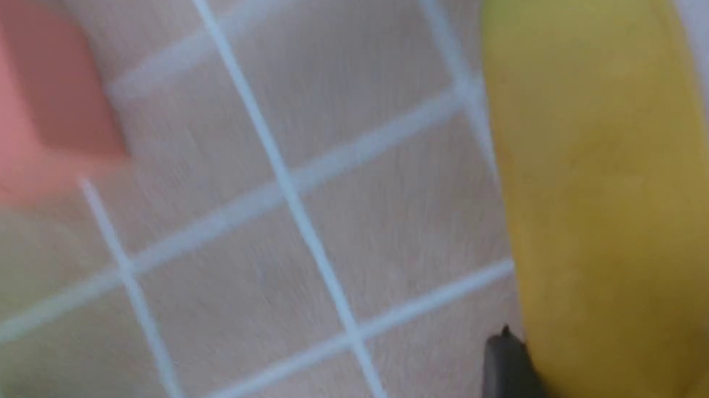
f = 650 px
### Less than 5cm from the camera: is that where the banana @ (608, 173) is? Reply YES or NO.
NO

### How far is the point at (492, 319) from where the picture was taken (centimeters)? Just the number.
16.9

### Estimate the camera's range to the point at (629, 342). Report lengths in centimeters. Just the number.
8.6

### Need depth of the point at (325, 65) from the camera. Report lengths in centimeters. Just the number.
17.3

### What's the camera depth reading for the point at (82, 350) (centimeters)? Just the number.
18.9

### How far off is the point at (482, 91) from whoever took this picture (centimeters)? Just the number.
16.8

